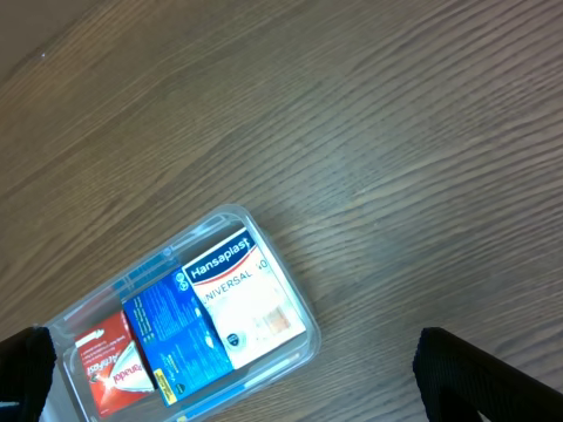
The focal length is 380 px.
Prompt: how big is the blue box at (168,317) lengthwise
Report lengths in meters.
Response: 0.111 m

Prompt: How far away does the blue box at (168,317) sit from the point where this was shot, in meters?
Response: 0.375 m

